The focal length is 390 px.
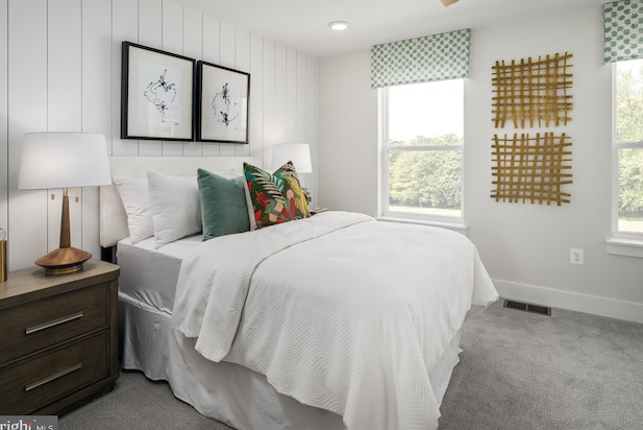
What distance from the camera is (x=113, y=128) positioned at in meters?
2.60

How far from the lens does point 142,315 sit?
225 cm

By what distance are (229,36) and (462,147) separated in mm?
2377

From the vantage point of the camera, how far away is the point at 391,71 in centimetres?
403

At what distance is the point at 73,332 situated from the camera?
6.21 feet

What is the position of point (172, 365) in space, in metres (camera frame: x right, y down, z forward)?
(-0.79, 0.79, 2.06)

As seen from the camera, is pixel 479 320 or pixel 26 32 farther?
pixel 479 320

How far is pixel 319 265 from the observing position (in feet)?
5.41

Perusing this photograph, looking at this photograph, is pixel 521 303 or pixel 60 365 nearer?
pixel 60 365

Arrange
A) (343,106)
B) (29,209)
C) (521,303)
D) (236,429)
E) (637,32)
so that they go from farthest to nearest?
(343,106) → (521,303) → (637,32) → (29,209) → (236,429)

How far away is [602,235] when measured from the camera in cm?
324

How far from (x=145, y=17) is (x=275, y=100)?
1.49m

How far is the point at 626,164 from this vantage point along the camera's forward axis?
125 inches

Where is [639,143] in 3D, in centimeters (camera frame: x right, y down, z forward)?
(249, -56, 310)

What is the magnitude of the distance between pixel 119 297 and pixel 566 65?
3.80m

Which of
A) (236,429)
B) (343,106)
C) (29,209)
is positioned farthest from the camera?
(343,106)

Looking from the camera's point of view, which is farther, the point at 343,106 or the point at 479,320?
the point at 343,106

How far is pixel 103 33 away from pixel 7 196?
116 cm

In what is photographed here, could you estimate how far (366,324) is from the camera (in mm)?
1347

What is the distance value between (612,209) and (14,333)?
402 centimetres

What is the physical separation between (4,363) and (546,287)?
3809mm

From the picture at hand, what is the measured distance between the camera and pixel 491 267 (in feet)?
12.3

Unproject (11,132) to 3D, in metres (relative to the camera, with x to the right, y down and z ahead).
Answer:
(-1.66, -0.44, 2.10)
